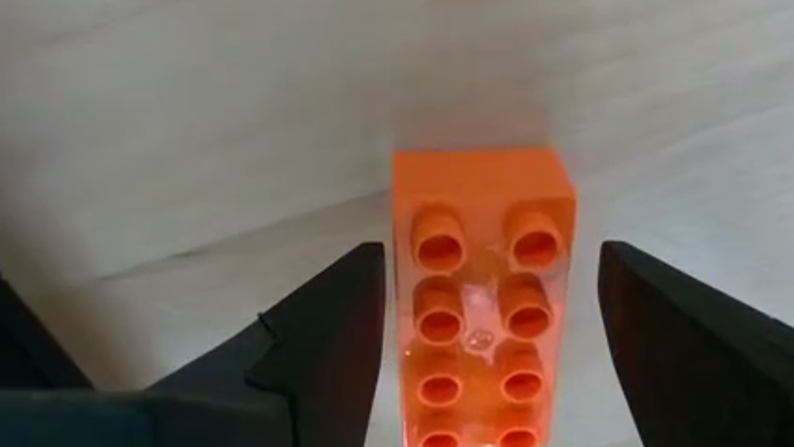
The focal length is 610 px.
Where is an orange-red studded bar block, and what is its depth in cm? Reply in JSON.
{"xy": [484, 202], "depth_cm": 9.4}
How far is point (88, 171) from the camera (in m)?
0.11
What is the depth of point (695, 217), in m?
0.14
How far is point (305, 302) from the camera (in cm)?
7.8
